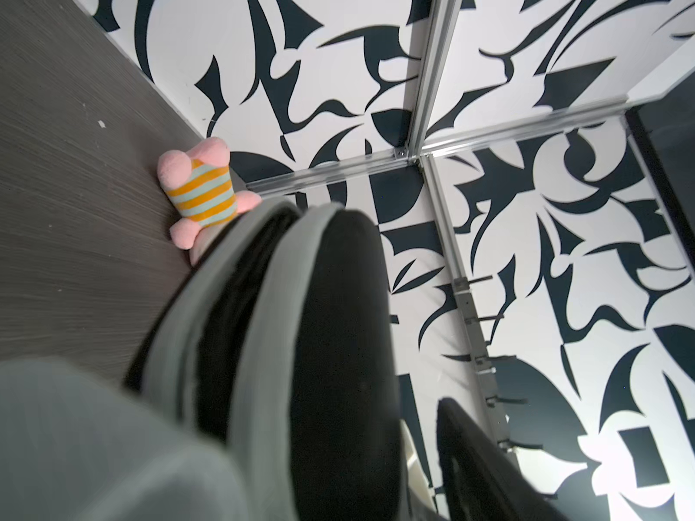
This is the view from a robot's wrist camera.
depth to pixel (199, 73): 421 mm
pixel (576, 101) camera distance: 713 mm
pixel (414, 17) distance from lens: 419 mm
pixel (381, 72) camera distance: 501 mm
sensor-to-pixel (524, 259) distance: 702 mm
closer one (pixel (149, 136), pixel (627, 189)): pixel (149, 136)
